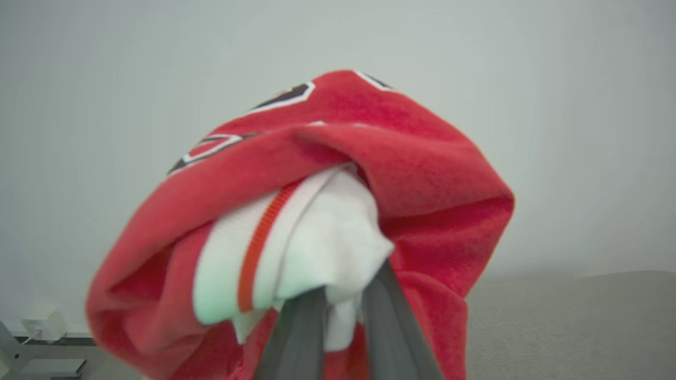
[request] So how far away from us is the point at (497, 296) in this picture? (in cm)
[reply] 46.6
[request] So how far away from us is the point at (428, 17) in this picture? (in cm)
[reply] 45.7
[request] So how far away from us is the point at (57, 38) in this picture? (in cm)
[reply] 43.7
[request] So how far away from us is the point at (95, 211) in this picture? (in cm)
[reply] 56.9
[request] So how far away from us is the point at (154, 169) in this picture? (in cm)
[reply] 53.7
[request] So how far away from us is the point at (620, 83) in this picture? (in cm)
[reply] 50.7
